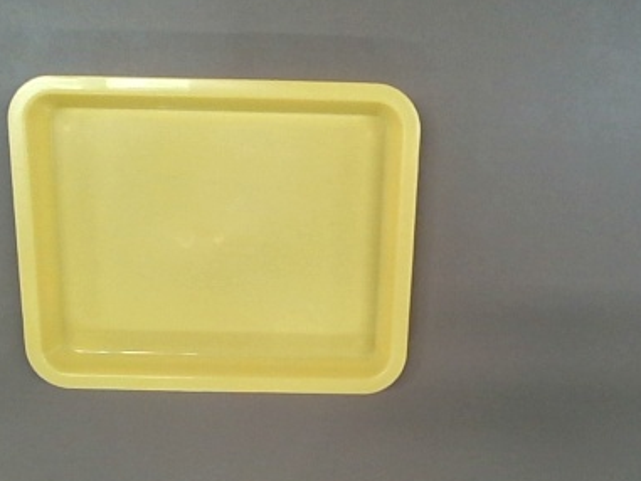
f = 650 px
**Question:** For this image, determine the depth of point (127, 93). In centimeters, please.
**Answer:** 53.5 cm

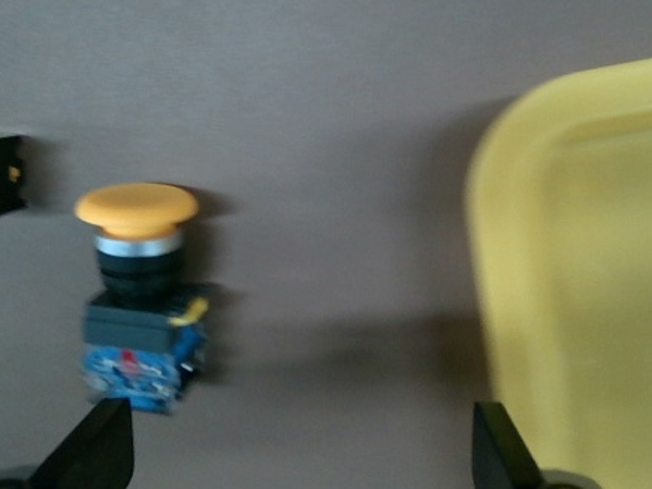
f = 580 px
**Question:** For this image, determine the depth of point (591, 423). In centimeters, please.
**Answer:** 21.1 cm

